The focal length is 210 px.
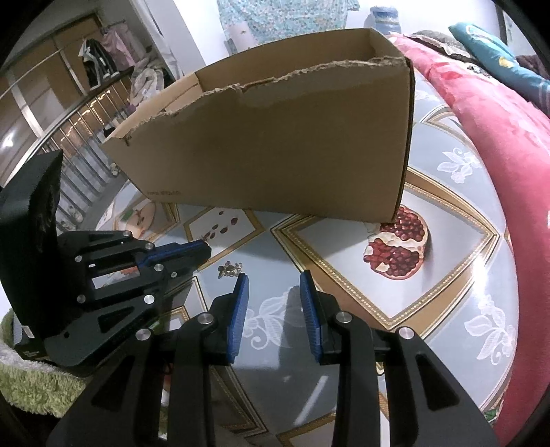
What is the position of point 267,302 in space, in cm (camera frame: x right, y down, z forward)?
(-0.4, 5.0, 13.6)

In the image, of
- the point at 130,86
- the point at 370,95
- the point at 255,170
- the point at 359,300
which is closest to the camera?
the point at 370,95

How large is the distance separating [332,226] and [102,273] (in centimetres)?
18.6

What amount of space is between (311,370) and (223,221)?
0.14 m

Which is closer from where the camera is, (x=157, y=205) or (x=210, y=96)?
(x=210, y=96)

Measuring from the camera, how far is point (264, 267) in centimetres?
15.2

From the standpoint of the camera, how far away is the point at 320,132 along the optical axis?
0.10m

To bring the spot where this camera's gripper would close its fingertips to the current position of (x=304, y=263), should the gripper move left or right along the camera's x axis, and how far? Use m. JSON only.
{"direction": "right", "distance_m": 0.021}

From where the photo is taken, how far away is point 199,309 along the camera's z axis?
0.483 feet

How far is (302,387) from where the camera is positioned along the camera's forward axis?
97 mm

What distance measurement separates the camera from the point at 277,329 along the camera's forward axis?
0.12 m

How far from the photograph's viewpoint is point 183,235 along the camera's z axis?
20.1cm

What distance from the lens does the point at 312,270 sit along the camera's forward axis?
0.458 ft

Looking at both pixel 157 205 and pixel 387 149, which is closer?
pixel 387 149

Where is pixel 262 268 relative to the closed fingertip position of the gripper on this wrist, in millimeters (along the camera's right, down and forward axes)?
(-8, -7, 23)

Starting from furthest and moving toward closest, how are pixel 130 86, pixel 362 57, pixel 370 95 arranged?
pixel 130 86 > pixel 362 57 > pixel 370 95

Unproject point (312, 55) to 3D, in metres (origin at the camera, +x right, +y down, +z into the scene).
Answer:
(0.053, -0.228, 0.209)

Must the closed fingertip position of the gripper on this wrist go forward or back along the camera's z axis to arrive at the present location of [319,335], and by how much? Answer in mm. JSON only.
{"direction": "back", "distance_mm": 56}

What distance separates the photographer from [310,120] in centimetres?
9.2

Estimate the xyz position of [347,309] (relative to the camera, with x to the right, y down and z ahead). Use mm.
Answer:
(45, 49, 117)

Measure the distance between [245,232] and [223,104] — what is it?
106mm

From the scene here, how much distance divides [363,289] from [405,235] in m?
0.05

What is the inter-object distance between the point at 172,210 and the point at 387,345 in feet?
0.80

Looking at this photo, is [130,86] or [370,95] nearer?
[370,95]

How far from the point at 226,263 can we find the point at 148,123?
0.12m

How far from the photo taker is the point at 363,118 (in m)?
0.08

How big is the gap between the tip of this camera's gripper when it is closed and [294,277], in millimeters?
18
